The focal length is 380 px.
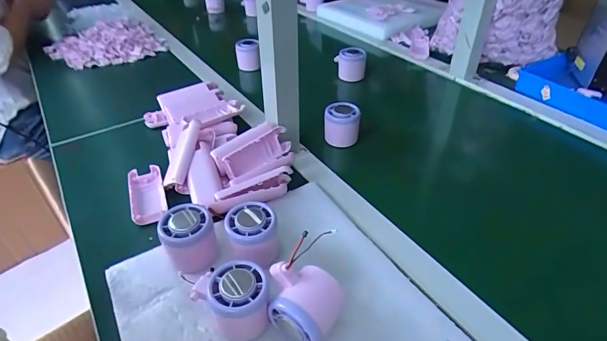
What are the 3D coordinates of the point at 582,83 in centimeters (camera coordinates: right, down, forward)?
(53.8, -16.8, 72.7)

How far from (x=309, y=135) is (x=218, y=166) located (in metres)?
0.179

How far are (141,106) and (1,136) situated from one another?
0.436m

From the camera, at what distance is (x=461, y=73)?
77.7 centimetres

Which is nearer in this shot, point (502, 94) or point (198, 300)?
point (198, 300)

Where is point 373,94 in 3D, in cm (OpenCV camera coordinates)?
(22.4, -24.6, 121.2)

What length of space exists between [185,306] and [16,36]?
1046mm

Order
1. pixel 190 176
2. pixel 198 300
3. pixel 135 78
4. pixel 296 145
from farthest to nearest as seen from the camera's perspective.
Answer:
1. pixel 135 78
2. pixel 296 145
3. pixel 190 176
4. pixel 198 300

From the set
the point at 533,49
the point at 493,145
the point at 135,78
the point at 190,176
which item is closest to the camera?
the point at 190,176

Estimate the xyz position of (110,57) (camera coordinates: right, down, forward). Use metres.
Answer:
(-0.478, -0.278, 0.931)

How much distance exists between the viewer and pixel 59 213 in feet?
2.676

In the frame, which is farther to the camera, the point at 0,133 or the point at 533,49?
the point at 0,133

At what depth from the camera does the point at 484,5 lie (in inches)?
27.24

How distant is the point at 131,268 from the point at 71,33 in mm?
951

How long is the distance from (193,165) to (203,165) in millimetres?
20

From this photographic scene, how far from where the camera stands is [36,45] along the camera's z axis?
39.45 inches

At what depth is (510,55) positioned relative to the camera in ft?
2.577

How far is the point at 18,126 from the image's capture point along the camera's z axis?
1.037 m

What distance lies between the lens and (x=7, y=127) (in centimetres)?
103.1

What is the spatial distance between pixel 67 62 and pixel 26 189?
14.19 inches

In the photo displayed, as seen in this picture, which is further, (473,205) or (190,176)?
(473,205)

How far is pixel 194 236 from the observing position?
385mm

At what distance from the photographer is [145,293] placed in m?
0.396
